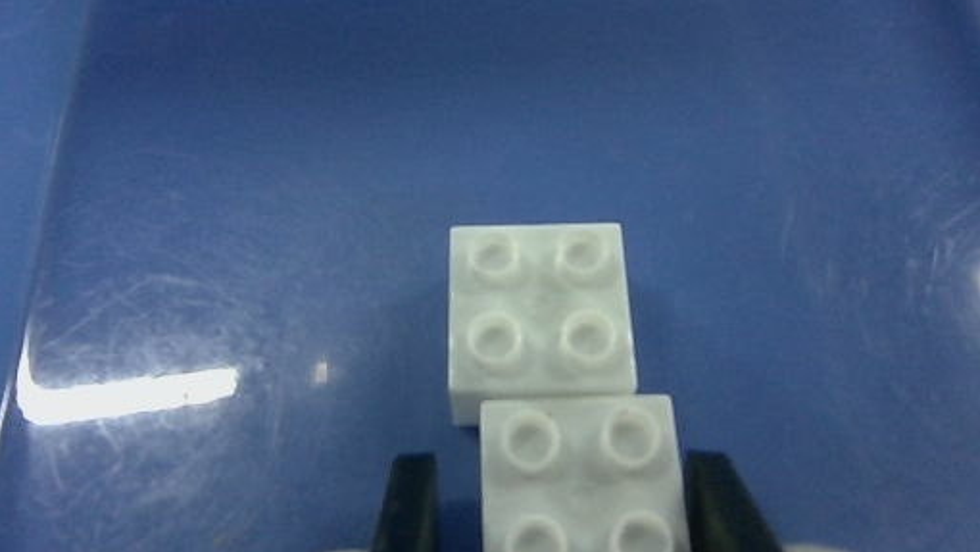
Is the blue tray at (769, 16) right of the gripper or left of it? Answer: right
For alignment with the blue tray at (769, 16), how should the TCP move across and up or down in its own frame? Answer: right by 2.2 in / up by 3.6 in
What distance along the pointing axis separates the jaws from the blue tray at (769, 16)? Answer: 2.7 in
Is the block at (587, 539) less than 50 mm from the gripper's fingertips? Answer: yep
